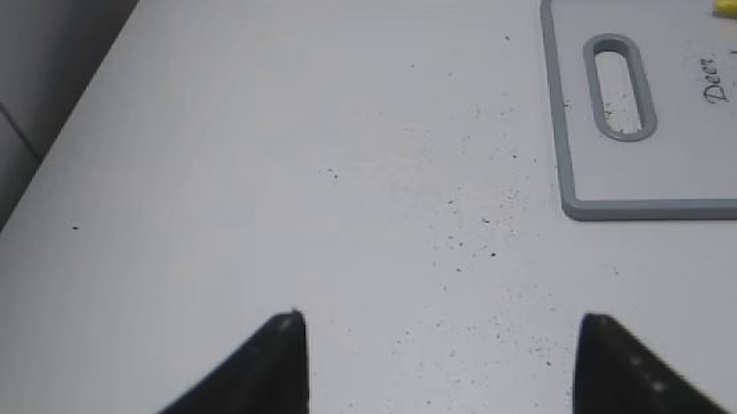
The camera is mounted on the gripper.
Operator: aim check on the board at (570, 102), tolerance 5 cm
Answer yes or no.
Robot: no
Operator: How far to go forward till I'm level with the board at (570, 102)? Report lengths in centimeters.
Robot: 35.3 cm in the pointing direction.
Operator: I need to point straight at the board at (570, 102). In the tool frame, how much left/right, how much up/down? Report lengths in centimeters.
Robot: The gripper should go 9.6 cm to the right and 3.2 cm down.
